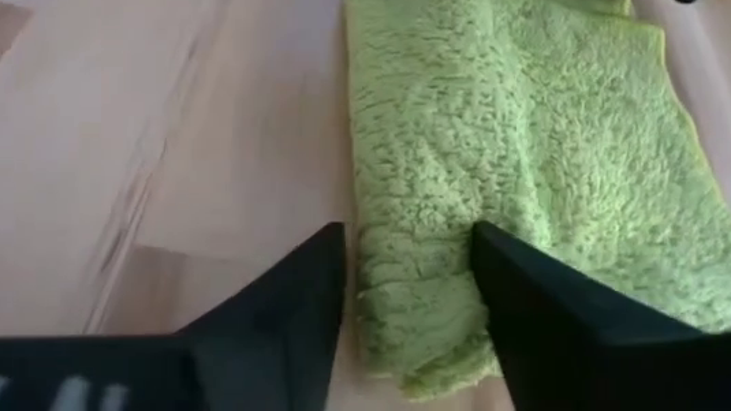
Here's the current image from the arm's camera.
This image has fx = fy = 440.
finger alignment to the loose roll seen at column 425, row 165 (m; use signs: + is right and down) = [+0.004, -0.016]
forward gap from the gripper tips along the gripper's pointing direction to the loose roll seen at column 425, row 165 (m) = 0.011
